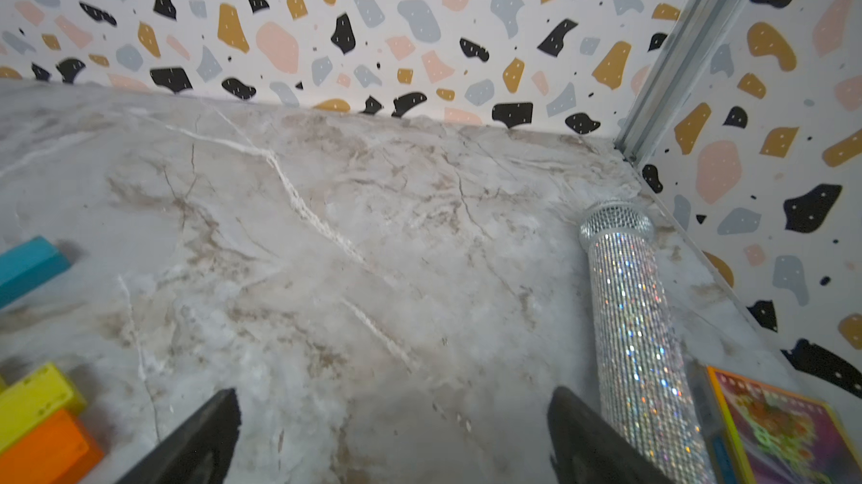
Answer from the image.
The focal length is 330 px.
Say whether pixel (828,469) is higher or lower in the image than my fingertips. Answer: lower
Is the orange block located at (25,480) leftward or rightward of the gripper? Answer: left
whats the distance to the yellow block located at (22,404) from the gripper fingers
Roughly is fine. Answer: 19 cm
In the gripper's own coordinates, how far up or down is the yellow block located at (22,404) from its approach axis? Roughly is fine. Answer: down 6 cm
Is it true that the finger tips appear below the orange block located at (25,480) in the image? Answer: nope
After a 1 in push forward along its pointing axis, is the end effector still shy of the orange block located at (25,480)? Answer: nope
